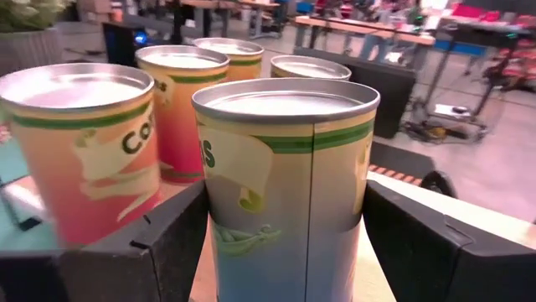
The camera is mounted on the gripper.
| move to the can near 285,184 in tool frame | Left 0.5 cm, then up 1.8 cm, then back 2.4 cm. |
